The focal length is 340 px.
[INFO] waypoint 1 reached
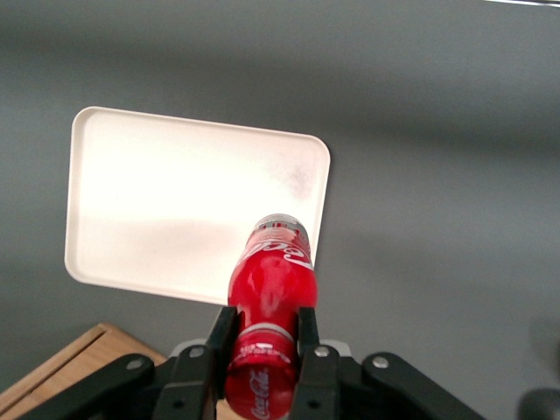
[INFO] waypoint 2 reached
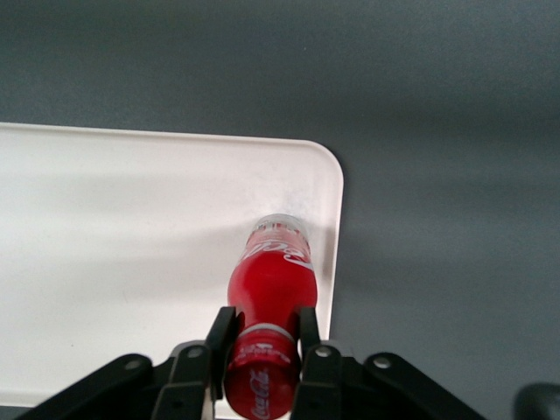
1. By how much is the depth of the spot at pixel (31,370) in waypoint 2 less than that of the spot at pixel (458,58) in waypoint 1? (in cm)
14.1 centimeters.
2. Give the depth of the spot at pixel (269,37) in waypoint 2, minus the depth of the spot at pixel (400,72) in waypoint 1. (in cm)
-20.6 centimeters.
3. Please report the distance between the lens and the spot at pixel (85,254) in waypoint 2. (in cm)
30.1 centimeters.
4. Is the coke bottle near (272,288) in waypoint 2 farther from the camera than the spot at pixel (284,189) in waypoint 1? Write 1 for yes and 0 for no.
0
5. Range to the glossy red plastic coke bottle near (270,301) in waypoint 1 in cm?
15.5 centimeters.
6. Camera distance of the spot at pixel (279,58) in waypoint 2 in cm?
26.8 centimeters.
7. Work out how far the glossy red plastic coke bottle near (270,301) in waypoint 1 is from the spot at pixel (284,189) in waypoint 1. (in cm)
34.9 centimeters.
